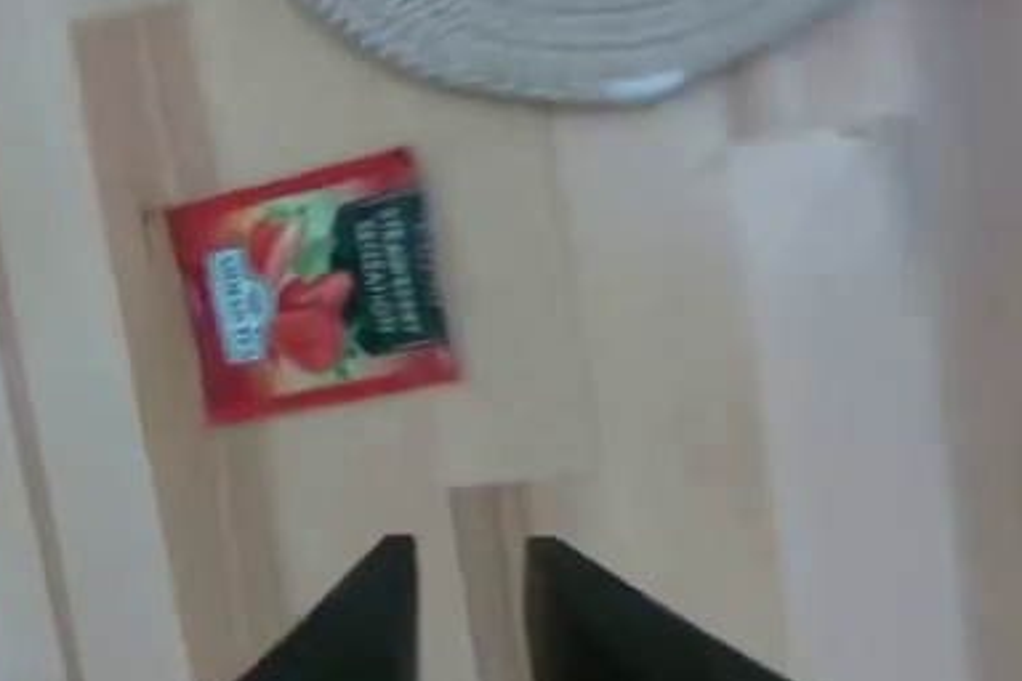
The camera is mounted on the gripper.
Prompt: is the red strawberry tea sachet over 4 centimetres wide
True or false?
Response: true

